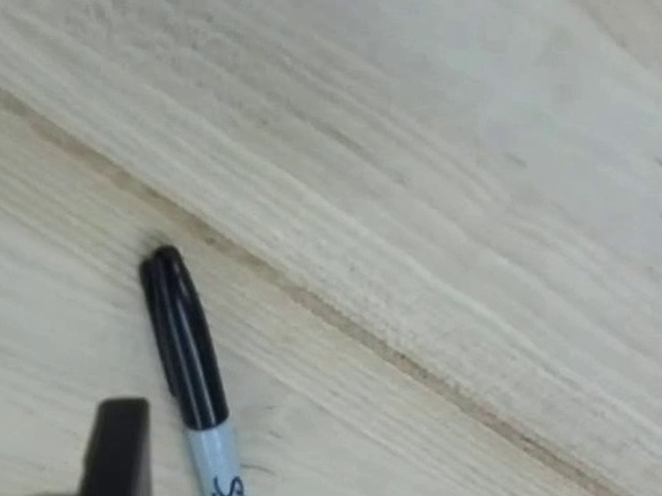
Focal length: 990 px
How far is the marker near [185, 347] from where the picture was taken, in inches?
The camera is 10.0 inches from the marker near [185, 347].
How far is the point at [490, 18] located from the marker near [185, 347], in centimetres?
They're about 11.4 centimetres apart.
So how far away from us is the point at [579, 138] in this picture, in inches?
Roughly 10.9 inches from the viewpoint.
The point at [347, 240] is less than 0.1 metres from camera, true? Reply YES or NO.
NO
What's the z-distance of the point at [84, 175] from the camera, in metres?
It's 0.245 metres away.
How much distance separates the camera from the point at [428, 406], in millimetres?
About 289 millimetres from the camera.
